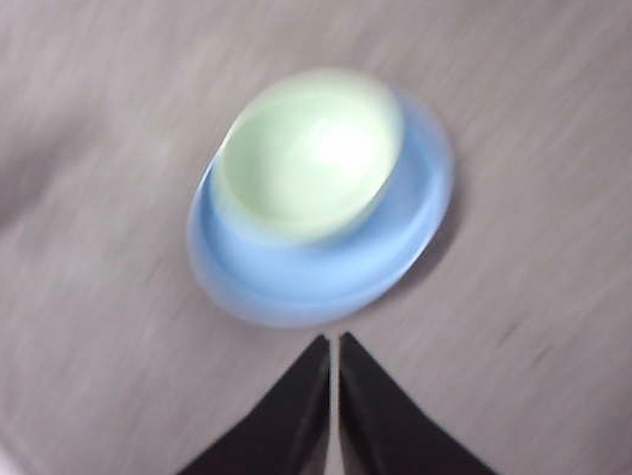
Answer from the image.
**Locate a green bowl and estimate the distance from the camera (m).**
(312, 152), 0.454 m

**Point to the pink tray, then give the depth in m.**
I don't see the pink tray anywhere in the frame.

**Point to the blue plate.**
(299, 278)

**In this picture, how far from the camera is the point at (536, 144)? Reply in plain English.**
From the lens, the point at (536, 144) is about 0.426 m away.

